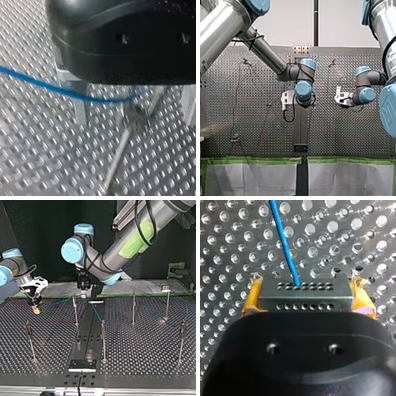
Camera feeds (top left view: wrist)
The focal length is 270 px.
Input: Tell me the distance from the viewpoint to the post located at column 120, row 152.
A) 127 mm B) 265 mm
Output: B
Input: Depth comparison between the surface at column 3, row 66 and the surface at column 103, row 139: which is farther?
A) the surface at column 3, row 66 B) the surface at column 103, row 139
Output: A
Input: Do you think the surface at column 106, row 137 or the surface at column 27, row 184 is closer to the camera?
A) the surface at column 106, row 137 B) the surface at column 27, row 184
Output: B
